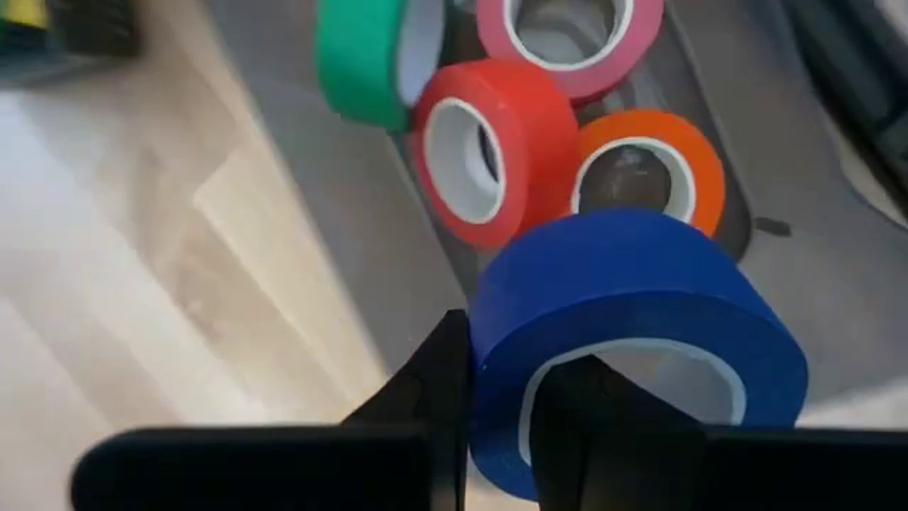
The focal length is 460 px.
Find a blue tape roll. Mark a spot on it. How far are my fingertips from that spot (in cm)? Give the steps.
Where the fingertips would meet: at (497, 331), depth: about 10.9 cm
Blue tape roll: at (613, 278), depth: about 7.2 cm
Ahead = object depth - fingertip depth = 7.2 - 10.9 = -3.7 cm
Right of the fingertips: about 1.4 cm
Down from the fingertips: about -1.5 cm
Total distance = sqrt(ahead^2 + right^2 + down^2) = sqrt((-3.7)^2 + 1.4^2 + (-1.5)^2) = 4.2 cm
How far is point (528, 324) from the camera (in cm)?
7.2
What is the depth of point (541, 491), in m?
0.08
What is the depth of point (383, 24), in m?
0.14
